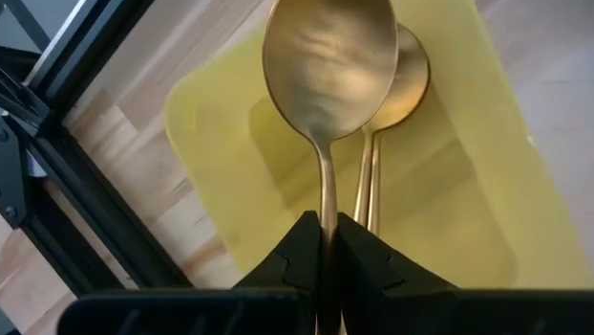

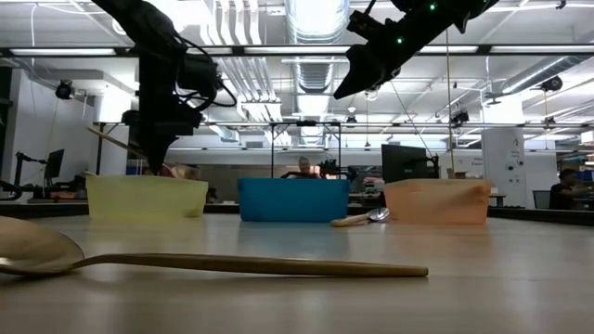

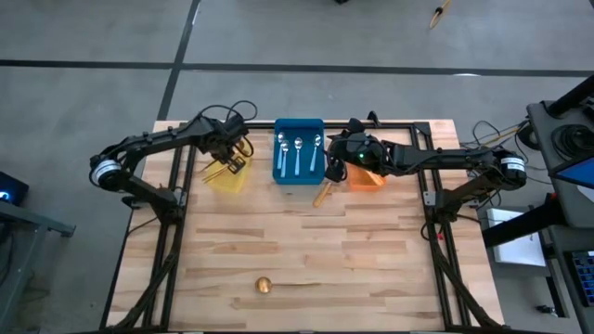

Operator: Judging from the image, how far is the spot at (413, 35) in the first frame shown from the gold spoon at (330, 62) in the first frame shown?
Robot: 3.7 in
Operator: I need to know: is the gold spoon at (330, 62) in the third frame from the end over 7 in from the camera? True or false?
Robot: false
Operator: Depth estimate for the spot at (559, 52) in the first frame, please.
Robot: 6.0 in
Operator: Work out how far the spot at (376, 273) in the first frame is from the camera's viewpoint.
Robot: 2.5 in
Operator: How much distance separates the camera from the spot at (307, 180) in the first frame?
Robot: 7.6 in
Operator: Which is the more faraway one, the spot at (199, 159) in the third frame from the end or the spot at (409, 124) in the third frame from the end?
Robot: the spot at (199, 159) in the third frame from the end
